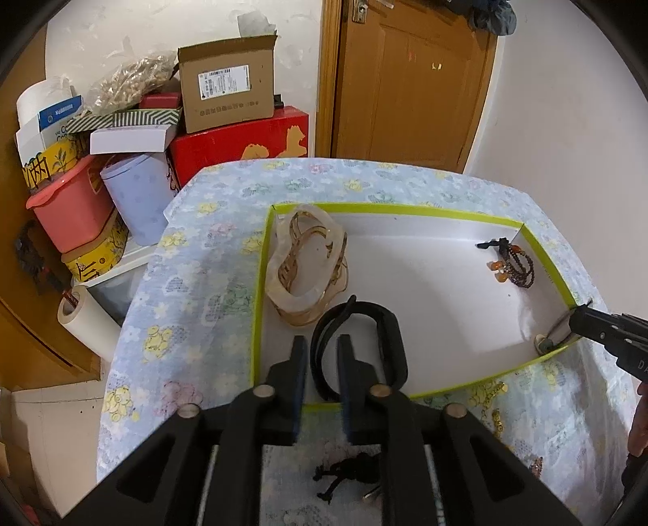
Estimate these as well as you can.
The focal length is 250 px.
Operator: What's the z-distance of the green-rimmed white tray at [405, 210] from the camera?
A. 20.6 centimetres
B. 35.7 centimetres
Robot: A
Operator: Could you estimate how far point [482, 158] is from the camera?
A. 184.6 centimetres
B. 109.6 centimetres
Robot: B
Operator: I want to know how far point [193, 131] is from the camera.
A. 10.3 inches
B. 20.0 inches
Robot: B
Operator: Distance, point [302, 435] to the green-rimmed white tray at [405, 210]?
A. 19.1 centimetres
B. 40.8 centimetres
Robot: A
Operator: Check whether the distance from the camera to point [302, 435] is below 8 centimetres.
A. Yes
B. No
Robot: B
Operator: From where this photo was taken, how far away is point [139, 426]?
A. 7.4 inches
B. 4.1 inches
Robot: B
